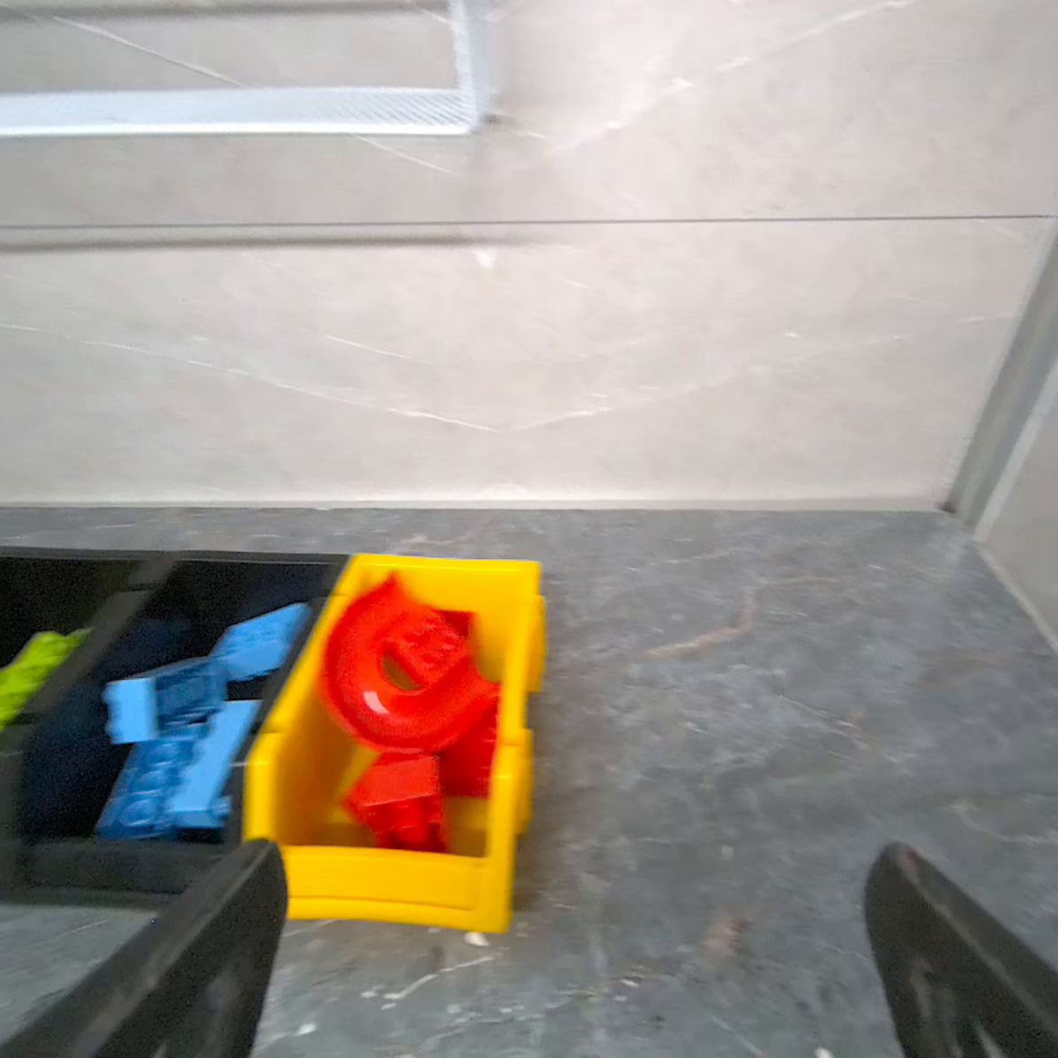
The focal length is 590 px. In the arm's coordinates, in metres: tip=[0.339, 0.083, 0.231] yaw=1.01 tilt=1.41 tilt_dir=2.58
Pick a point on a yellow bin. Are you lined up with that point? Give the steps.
Yellow bin: pixel (347, 879)
Going straight down, the gripper lands: below the image
Error right in the image: about -0.103 m
Error up in the image: about 0.085 m
Image right, in the arm's axes = (cos(yaw), sin(yaw)) = (cos(1.01), sin(1.01)) = (0.532, 0.847)
Image up, in the arm's axes = (-sin(yaw), cos(yaw)) = (-0.847, 0.532)
Move = error right * image right + error up * image up = -0.103 * (0.532, 0.847) + 0.085 * (-0.847, 0.532) = (-0.127, -0.042) m
Target = tip + move = (0.339, 0.083) + (-0.127, -0.042) = (0.212, 0.041) m
Length of the move = sqrt((-0.127)^2 + (-0.042)^2) = 0.134 m
Lined up (within 0.02 m)? 0.134 >= 0.02, so no
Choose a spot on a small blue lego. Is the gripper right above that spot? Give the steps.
Small blue lego: pixel (254, 644)
Going straight down, the gripper lands: below the image
Error right in the image: about -0.204 m
Error up in the image: about 0.223 m
Image right, in the arm's axes = (cos(yaw), sin(yaw)) = (cos(1.01), sin(1.01)) = (0.532, 0.847)
Image up, in the arm's axes = (-sin(yaw), cos(yaw)) = (-0.847, 0.532)
Move = error right * image right + error up * image up = -0.204 * (0.532, 0.847) + 0.223 * (-0.847, 0.532) = (-0.297, -0.054) m
Target = tip + move = (0.339, 0.083) + (-0.297, -0.054) = (0.042, 0.029) m
Length of the move = sqrt((-0.297)^2 + (-0.054)^2) = 0.302 m
Lined up (within 0.02 m)? 0.302 >= 0.02, so no
